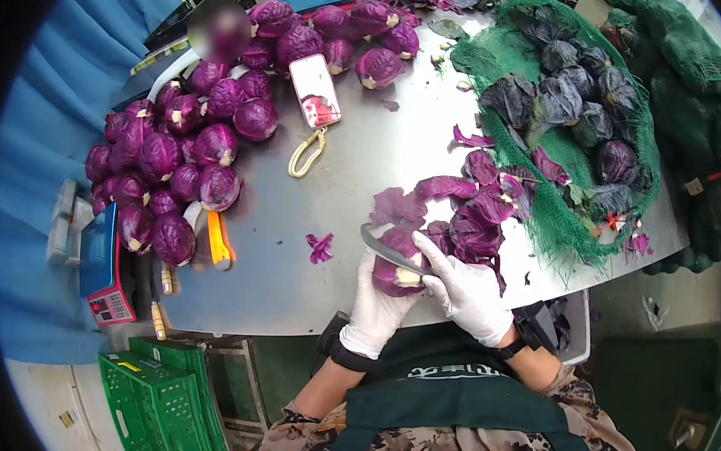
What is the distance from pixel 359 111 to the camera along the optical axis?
532 millimetres

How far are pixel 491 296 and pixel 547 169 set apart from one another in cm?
33.5

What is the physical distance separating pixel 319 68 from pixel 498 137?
384 mm

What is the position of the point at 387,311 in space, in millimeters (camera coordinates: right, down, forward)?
(34, 113, 329)

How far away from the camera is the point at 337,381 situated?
0.968 feet

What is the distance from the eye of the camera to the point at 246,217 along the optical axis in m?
0.51

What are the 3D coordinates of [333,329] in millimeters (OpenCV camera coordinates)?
(-39, 140, 335)

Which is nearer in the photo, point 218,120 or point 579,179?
point 579,179

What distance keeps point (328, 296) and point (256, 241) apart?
17.9 centimetres

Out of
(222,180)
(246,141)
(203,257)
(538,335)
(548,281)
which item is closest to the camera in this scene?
(538,335)

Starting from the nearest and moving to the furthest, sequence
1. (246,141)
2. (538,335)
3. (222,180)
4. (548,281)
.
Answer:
1. (538,335)
2. (548,281)
3. (222,180)
4. (246,141)

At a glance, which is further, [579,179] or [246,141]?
[246,141]

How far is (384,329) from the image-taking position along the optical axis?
311mm

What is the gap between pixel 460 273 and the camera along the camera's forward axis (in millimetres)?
278

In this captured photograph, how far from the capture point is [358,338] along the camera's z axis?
0.993 ft

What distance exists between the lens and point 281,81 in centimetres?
61.7

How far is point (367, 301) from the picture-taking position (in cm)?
30.7

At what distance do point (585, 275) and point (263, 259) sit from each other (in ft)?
2.09

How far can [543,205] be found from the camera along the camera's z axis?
0.39m

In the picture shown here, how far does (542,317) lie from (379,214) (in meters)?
0.31

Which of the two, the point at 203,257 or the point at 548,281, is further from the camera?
the point at 203,257

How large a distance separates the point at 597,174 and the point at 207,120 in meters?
0.91

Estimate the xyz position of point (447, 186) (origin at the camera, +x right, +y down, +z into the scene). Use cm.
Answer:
(15.4, -7.0, 44.5)
